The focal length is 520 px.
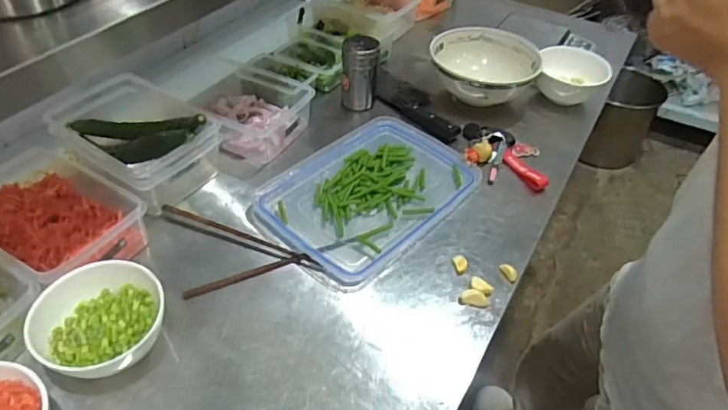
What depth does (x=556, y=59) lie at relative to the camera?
1.064 meters

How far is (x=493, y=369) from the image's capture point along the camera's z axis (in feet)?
4.821

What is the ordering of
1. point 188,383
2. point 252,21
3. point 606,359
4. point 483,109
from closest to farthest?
1. point 188,383
2. point 606,359
3. point 483,109
4. point 252,21

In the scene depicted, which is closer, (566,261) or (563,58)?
(563,58)

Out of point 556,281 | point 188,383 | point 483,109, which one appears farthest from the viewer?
point 556,281

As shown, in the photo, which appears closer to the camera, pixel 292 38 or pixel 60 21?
pixel 60 21

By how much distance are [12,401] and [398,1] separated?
1.075 metres

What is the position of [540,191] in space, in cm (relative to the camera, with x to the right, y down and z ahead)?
(28.0, -2.1, 81.9)

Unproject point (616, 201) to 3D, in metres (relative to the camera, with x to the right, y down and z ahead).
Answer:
(1.011, -0.014, 2.075)

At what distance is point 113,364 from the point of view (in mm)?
537

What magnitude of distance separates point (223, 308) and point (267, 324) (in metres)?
0.059

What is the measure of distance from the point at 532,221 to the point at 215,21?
80.8 cm

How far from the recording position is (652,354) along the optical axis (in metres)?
0.524

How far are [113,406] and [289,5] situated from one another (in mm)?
978

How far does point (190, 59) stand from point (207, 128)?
46.8 centimetres

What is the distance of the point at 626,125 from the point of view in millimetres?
2185

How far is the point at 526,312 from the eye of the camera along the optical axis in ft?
5.405

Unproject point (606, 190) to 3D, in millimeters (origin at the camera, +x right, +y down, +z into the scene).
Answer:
(995, -61, 2126)

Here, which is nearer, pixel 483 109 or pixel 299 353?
pixel 299 353

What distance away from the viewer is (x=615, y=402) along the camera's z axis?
2.019ft

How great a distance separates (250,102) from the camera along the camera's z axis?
91.9 cm

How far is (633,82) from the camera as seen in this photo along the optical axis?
83.37 inches

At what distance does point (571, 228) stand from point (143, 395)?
172.1 cm
